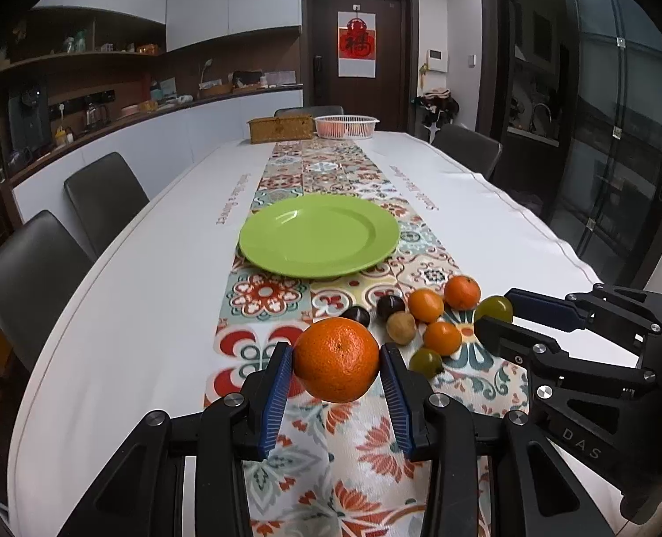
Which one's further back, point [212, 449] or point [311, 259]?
Point [311, 259]
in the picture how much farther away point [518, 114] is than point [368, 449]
About 1.741 meters
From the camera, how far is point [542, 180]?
About 1.805 meters
